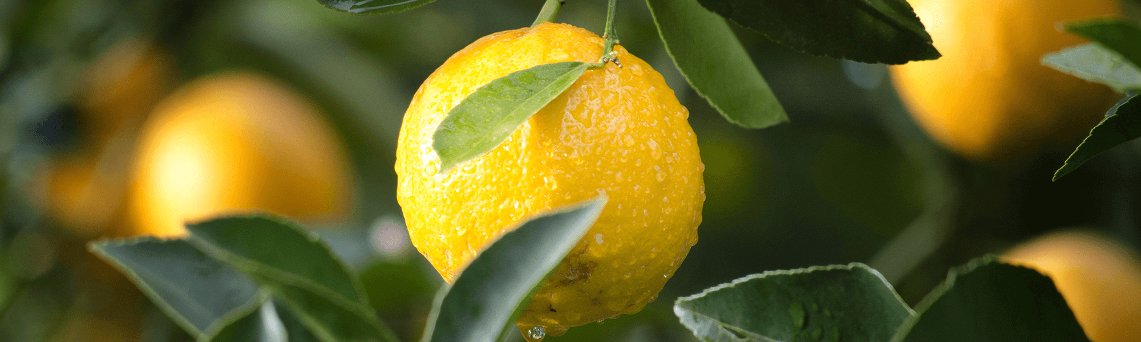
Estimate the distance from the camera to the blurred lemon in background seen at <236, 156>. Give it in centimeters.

Roughly 30.3 centimeters

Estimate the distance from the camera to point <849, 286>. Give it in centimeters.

Roughly 12.6 centimeters

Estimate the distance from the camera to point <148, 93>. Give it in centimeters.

Roughly 37.5 centimeters

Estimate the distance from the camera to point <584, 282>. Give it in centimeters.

Roughly 11.4 centimeters

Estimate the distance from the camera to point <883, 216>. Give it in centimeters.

Roughly 37.7 centimeters

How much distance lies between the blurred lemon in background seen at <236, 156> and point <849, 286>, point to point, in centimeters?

Roughly 22.7 centimeters

